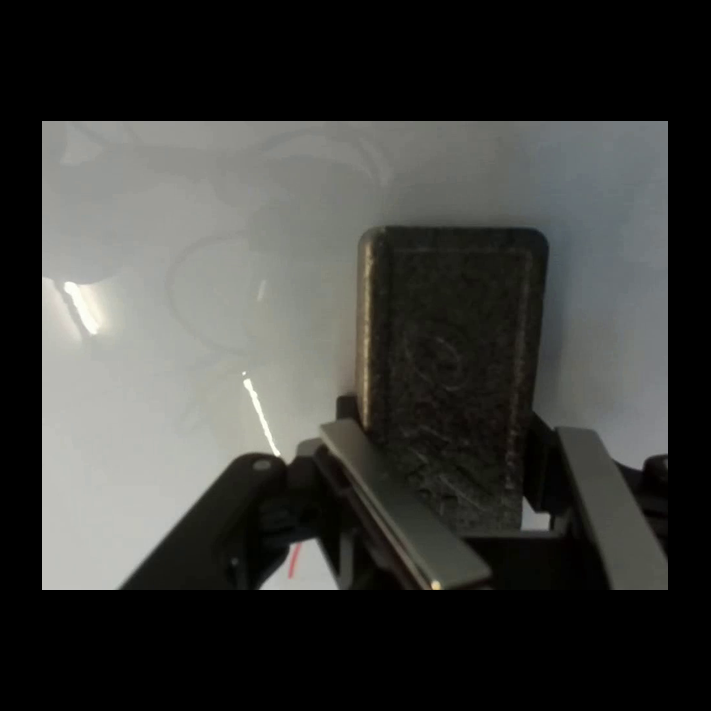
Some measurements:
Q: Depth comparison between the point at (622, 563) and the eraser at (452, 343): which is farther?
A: It would be the eraser at (452, 343).
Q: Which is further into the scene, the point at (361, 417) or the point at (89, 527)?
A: The point at (89, 527) is further away.
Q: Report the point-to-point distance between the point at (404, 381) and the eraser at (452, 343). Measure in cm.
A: approx 1.7 cm
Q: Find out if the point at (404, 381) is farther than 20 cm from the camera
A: No
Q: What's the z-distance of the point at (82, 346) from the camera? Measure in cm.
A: Looks like 15.6 cm.
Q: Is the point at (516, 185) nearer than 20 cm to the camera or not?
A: Yes
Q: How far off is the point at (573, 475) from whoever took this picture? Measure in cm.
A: 11.0 cm, roughly.
